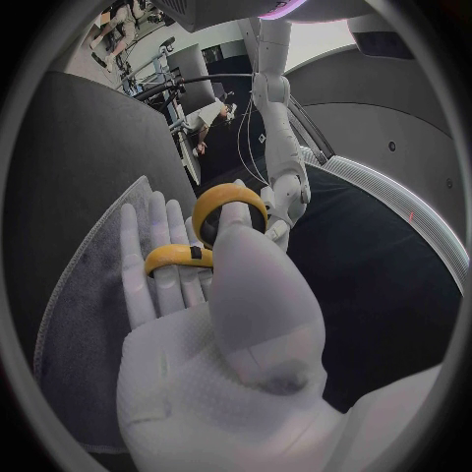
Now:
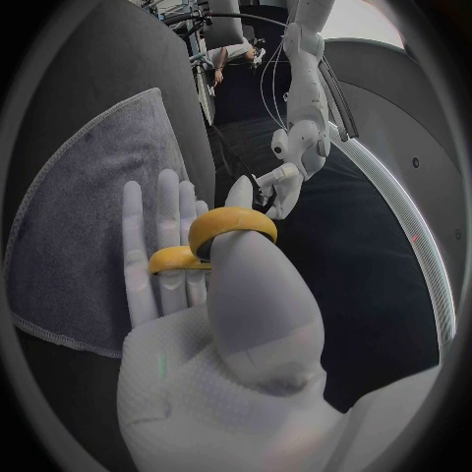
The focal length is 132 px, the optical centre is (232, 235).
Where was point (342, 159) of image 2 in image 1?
[324, 177]
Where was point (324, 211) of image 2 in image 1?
[320, 235]
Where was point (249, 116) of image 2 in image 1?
[231, 166]
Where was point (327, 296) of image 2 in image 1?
[341, 316]
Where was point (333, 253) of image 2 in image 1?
[337, 271]
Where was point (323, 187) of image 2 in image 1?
[313, 212]
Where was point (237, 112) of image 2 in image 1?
[220, 165]
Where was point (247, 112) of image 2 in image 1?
[229, 163]
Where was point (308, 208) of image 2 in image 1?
[303, 239]
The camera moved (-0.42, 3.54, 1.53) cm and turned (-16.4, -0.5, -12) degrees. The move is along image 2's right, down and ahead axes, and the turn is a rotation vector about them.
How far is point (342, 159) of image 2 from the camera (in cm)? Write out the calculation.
Match in image 1: (324, 177)
Lens distortion: too large to triangulate
Depth ≈ 121.3 cm
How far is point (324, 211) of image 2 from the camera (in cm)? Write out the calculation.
Match in image 1: (320, 235)
Lens distortion: too large to triangulate
Depth ≈ 91.7 cm
